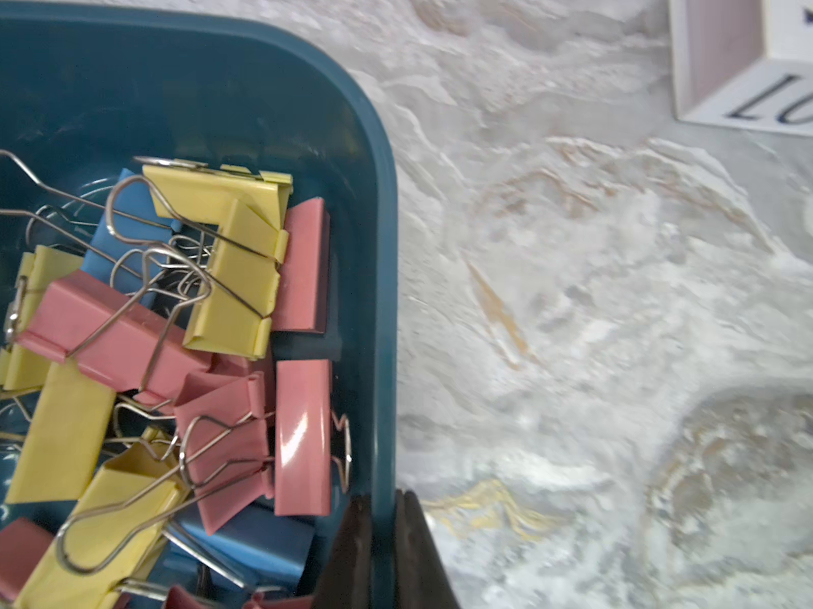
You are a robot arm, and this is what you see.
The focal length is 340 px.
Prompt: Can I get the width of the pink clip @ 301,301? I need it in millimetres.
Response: ~16 millimetres.

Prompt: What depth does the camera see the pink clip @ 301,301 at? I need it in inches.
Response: ~4.9 inches.

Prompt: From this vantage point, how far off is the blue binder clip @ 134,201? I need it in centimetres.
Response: ~12.7 centimetres.

